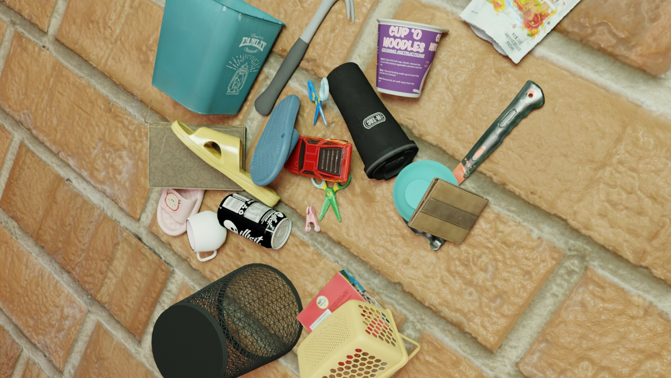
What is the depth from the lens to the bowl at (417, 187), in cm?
85.6
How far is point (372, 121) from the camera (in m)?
0.848
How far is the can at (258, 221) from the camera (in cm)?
102.1
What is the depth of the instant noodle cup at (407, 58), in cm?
86.4
